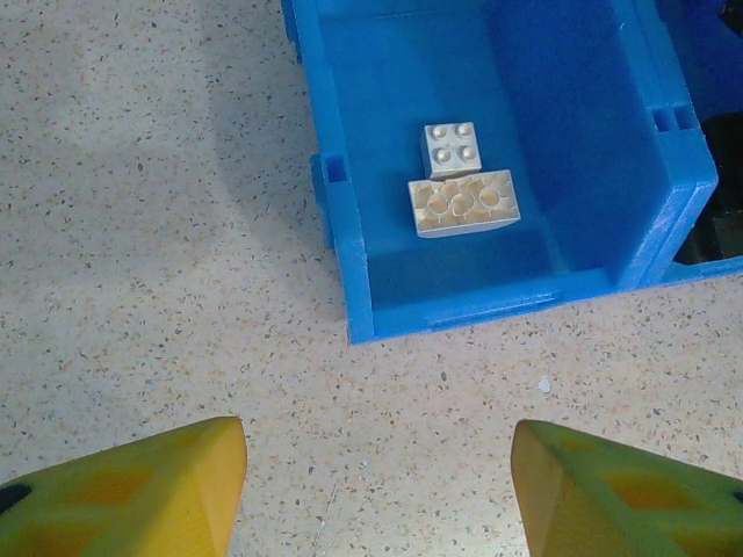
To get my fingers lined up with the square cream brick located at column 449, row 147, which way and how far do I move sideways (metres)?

Probably 0.043 metres to the right.

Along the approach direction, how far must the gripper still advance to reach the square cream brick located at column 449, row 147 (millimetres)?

About 220 millimetres.

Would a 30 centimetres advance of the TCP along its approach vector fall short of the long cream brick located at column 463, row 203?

no

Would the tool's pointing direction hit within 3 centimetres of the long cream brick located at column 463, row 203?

no

